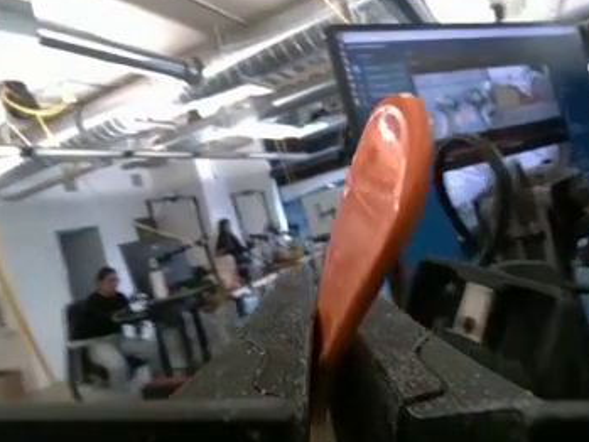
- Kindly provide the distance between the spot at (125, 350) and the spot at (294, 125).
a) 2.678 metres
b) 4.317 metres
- a
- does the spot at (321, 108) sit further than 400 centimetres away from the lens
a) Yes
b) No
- a
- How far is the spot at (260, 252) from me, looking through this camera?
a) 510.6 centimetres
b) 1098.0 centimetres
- a
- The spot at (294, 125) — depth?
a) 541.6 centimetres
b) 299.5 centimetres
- a
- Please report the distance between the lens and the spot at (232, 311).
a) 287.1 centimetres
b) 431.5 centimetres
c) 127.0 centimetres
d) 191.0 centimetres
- b
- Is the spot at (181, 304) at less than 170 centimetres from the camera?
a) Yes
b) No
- b
